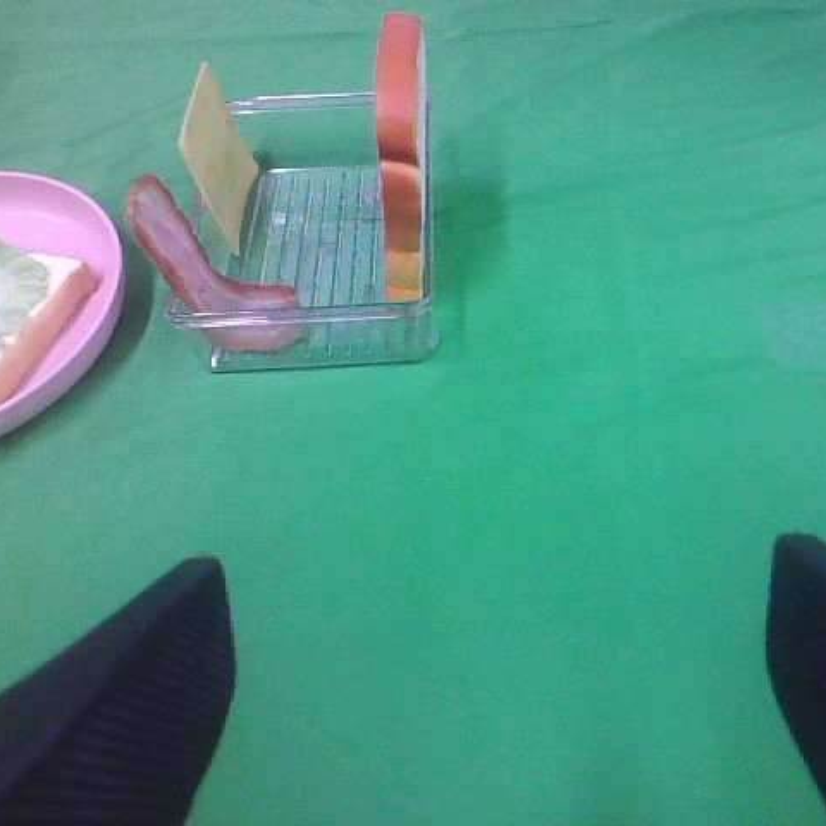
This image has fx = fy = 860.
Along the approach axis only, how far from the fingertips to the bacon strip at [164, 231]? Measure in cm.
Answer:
32.6
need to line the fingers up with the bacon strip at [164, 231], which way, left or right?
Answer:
left
